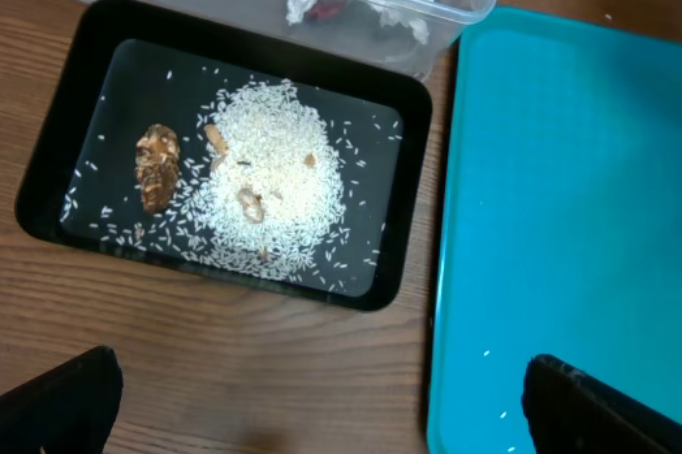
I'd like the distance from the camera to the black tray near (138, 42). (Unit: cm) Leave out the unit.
34.3
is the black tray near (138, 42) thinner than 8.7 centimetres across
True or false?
false
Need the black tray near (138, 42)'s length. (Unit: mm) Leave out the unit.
272
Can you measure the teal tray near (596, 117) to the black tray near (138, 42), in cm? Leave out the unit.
41.4
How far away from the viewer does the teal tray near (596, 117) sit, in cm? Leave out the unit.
39.4
